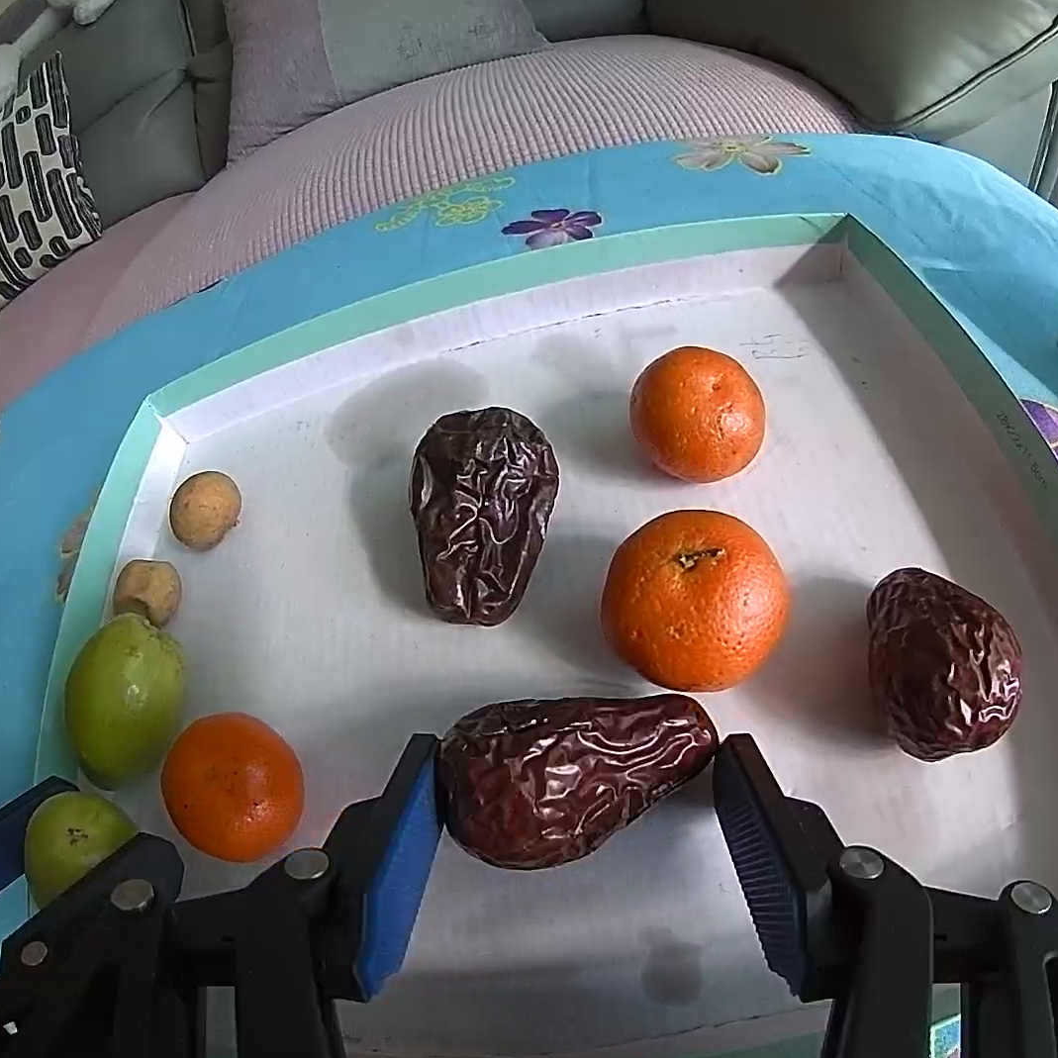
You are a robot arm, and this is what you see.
Is the wrinkled dark brown date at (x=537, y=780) too wide to fit between gripper fingers opened all the way to 52mm?
[a] No
[b] Yes
[a] No
In the image, is the white tray at (x=609, y=977) down or up with respect to the wrinkled dark brown date?
[a] down
[b] up
[a] down
